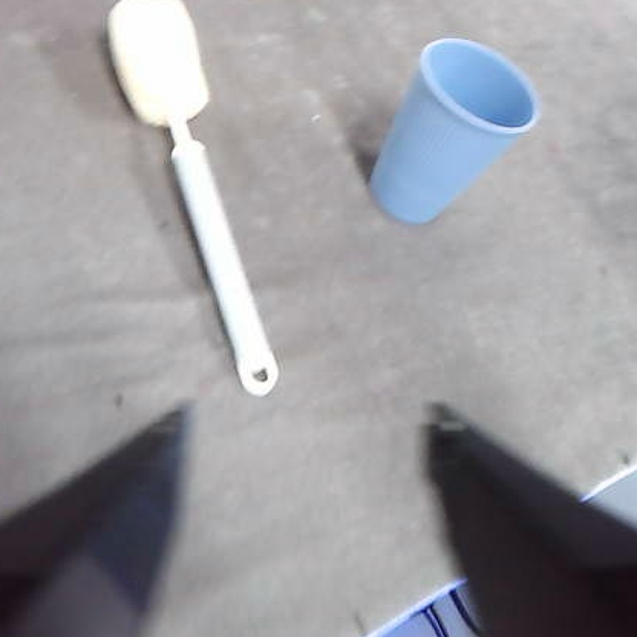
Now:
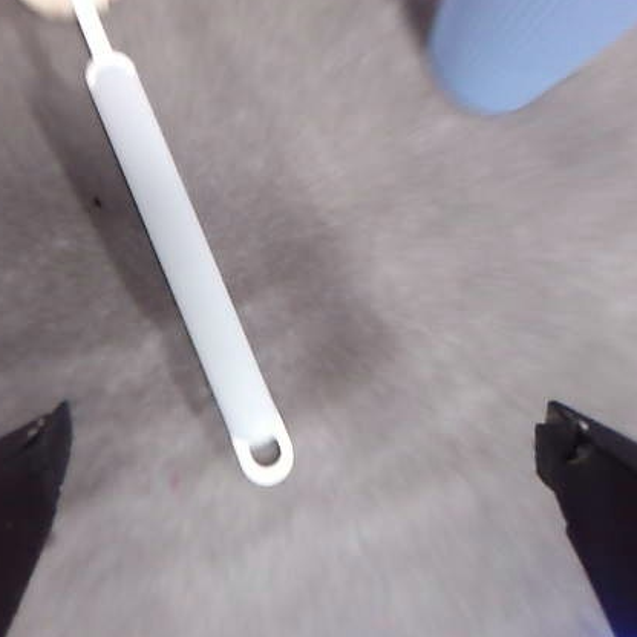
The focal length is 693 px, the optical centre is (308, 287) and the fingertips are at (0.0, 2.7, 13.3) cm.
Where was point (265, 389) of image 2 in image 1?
[264, 337]
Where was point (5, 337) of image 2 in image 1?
[103, 285]
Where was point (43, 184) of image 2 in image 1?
[133, 209]
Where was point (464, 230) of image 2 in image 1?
[388, 280]
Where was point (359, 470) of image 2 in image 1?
[315, 400]
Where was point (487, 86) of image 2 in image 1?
[405, 200]
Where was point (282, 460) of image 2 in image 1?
[268, 382]
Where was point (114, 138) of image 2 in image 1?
[183, 186]
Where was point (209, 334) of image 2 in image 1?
[231, 298]
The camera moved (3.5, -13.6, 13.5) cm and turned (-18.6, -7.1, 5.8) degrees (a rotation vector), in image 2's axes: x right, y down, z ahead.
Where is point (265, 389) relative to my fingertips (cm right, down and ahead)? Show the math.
Same point in image 1: (264, 337)
Lens distortion: small
Corrected for the turn = (264, 337) rotated by (18.6, 7.1, -5.8) degrees = (344, 108)
Disparity in y = 108 - 389 = -281 px
Pixels from centre = 108 - 287 = -179 px
Depth = (focal length * move down - pixels from centre * move ahead) / disparity = (693 * (-13.6) - (-179) * 13.5) / (-281) = (-9424.8 - (-2416.5)) / (-281) = -7008.3 / (-281) = 24.9 cm
Right of the camera = (x - centre x) * depth / focal length = (265 - 308) * 24.9 / 693 = -1.5 cm
Down from the camera = (y - centre y) * depth / focal length = (389 - 287) * 24.9 / 693 = 3.7 cm
Offset = (right, down, depth) - fingertips = (-1.5, 3.7, 24.9) - (0.0, 2.7, 13.3) = (-1.5, 1.0, 11.6) cm
If I closed now, would that point be between the fingertips? no
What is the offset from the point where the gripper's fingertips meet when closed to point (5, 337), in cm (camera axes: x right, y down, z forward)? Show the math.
Same point in image 1: (103, 285)
Lens distortion: small
Corrected for the turn = (103, 285) rotated by (18.6, 7.1, -5.8) degrees = (175, 73)
Disparity in y = 73 - 337 = -264 px
Pixels from centre = 73 - 287 = -214 px
Depth = (focal length * move down - pixels from centre * move ahead) / disparity = (693 * (-13.6) - (-214) * 13.5) / (-264) = (-9424.8 - (-2889)) / (-264) = -6535.8 / (-264) = 24.8 cm
Right of the camera = (x - centre x) * depth / focal length = (5 - 308) * 24.8 / 693 = -10.8 cm
Down from the camera = (y - centre y) * depth / focal length = (337 - 287) * 24.8 / 693 = 1.8 cm
Offset = (right, down, depth) - fingertips = (-10.8, 1.8, 24.8) - (0.0, 2.7, 13.3) = (-10.8, -0.9, 11.5) cm
If I closed now, would that point be between the fingertips? no
